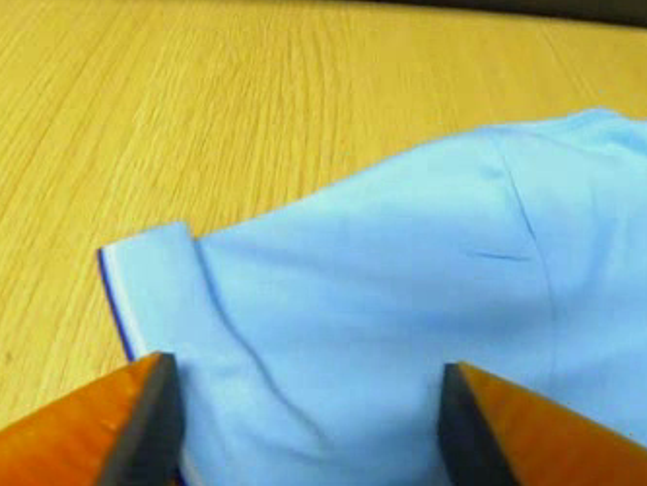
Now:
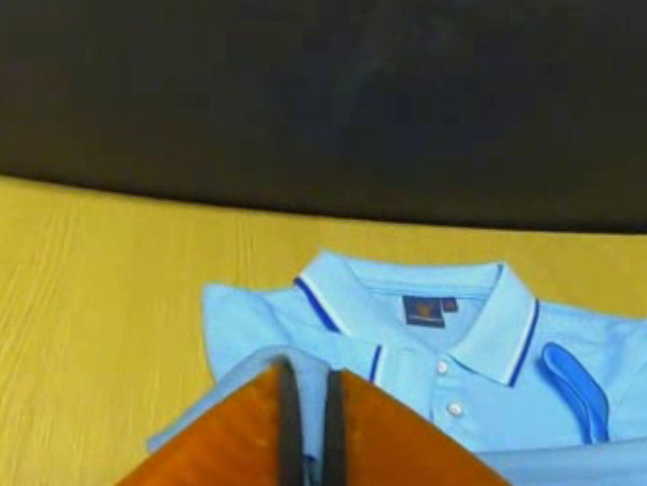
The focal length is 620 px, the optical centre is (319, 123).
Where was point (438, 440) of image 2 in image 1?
on the gripper
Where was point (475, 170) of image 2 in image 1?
out of view
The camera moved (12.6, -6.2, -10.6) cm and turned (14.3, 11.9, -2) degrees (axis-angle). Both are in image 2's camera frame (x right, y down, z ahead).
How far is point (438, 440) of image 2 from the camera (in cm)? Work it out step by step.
Match in image 1: it moves with the camera, so can't triangulate
Depth ~ 10.6 cm
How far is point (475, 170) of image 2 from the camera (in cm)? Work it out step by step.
Match in image 1: out of view, so can't triangulate
Depth ~ 44.2 cm
